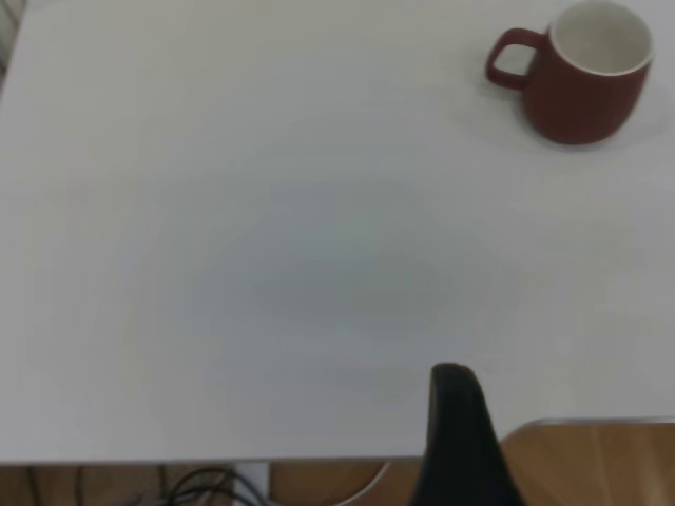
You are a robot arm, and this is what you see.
The spot at pixel (454, 286) is how far from the camera?
=> around 51.4 cm
Is the spot at pixel (594, 76) in excess of 100 cm from the lens?
=> nope
Would the spot at pixel (311, 285) be farther from the viewpoint than the spot at pixel (401, 62)?
=> nope
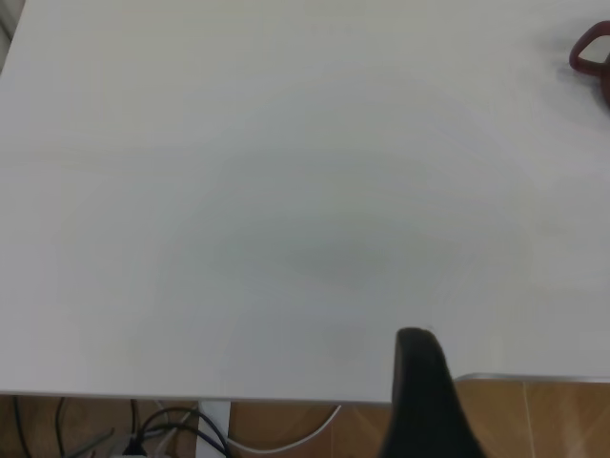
The spot at pixel (528, 42) is how far from the camera?
=> around 61.0 cm
Is the spot at pixel (73, 335) in excess of 69 cm from the lens?
=> nope
Would the spot at pixel (339, 427) be farther from the viewpoint than the spot at pixel (189, 63)?
=> yep
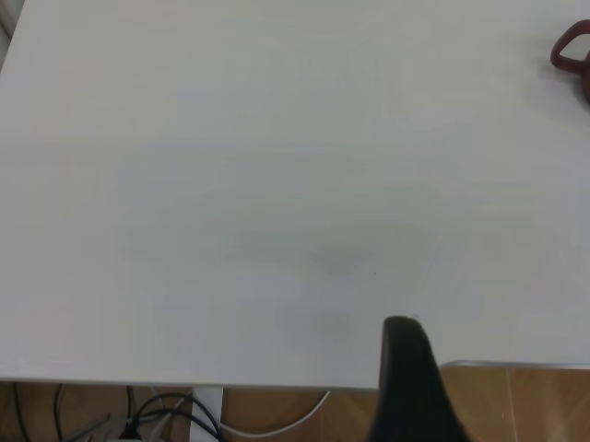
The spot at pixel (449, 162) is how far from the camera?
=> around 54.9 cm
Is the spot at pixel (408, 157) in excess of 80 cm from the lens?
=> nope
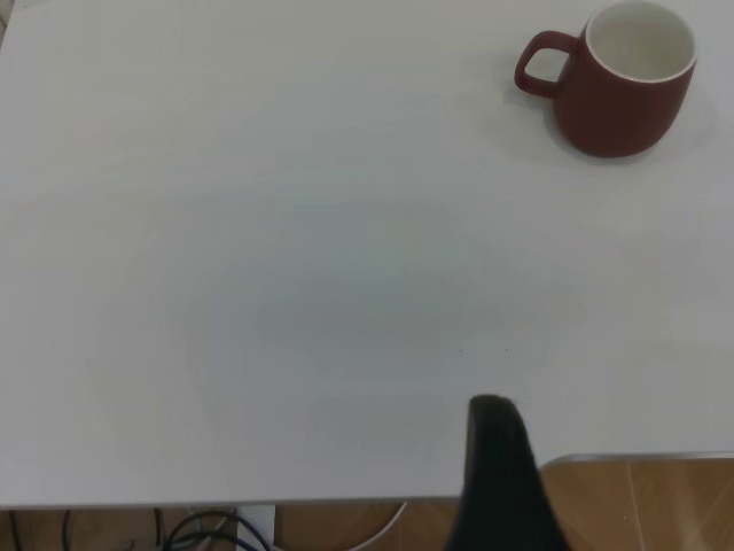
The spot at pixel (517, 161) is how far from the camera?
=> around 57.0 cm
Is the spot at pixel (195, 518) in excess of 200 cm from the lens?
=> nope
